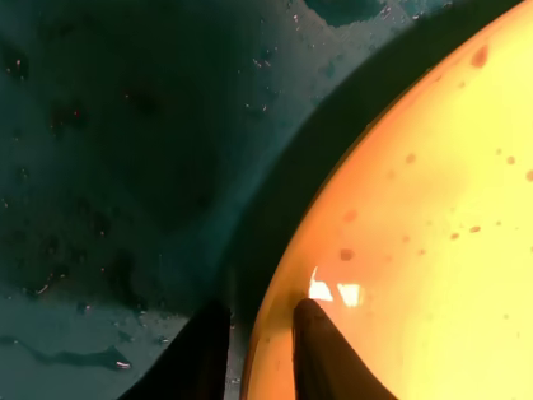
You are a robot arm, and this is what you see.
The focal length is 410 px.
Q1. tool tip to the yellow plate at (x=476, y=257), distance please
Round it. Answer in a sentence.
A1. The yellow plate at (x=476, y=257) is 6 centimetres away.

